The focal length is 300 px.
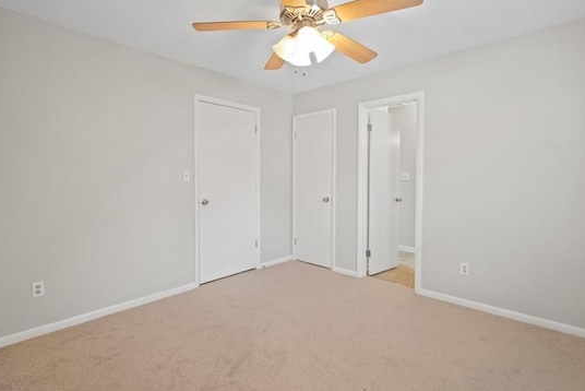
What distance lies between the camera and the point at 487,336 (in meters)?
2.37

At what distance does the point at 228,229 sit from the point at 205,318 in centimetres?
116

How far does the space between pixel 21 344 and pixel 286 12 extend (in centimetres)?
286

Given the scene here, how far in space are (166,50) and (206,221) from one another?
1.76m

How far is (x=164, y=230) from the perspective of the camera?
9.72ft

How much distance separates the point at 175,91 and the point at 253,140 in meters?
1.12

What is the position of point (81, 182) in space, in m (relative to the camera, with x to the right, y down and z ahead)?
(-1.73, -0.11, 2.41)

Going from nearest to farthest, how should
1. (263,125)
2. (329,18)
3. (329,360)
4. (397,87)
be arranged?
(329,18), (329,360), (397,87), (263,125)

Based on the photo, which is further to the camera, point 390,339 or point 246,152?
point 246,152

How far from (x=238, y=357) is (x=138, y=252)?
1.41m

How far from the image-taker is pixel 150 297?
9.49ft

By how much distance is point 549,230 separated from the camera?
2467 mm

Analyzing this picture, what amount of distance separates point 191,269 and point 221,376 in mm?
1514

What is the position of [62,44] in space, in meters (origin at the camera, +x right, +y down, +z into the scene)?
(-1.80, -1.18, 2.25)

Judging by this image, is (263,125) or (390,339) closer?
(390,339)

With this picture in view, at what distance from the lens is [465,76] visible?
2.77 m

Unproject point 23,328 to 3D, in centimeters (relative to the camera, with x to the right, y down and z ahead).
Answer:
(-197, 96, 219)

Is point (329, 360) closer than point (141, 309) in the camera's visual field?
Yes

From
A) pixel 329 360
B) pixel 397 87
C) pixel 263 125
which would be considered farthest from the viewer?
pixel 263 125

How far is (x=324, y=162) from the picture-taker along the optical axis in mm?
3898

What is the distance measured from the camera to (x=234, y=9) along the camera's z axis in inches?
80.0

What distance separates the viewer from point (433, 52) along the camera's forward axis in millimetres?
2819

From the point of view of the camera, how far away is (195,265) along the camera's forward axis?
3254 millimetres
